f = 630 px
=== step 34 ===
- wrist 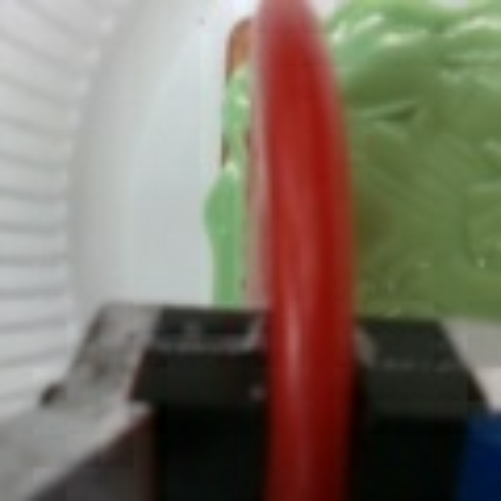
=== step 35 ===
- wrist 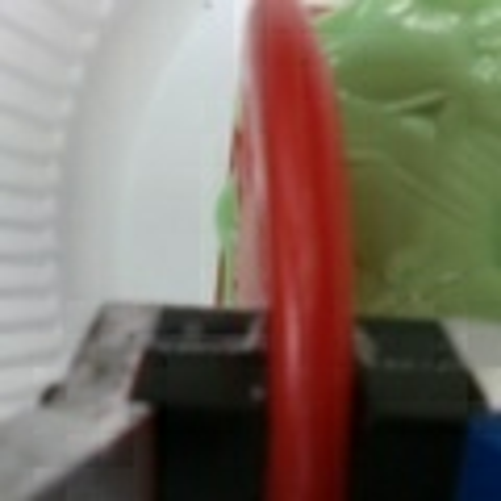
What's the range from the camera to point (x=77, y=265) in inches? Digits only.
5.7
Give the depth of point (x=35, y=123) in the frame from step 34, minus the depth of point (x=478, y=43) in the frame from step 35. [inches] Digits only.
2.2
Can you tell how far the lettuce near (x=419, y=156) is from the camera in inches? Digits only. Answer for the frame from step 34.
4.0
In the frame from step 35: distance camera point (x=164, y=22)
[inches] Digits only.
4.9
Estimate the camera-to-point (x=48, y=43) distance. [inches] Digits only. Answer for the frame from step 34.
5.3
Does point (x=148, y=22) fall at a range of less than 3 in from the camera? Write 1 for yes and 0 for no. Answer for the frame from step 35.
0
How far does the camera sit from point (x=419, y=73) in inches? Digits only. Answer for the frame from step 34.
3.9
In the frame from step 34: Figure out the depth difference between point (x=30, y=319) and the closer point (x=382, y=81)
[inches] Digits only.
2.2
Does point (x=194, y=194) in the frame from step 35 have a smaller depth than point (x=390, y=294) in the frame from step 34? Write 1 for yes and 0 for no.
0
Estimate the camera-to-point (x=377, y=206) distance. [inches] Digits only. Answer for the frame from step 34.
4.1
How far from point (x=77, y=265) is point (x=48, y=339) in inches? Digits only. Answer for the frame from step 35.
0.8
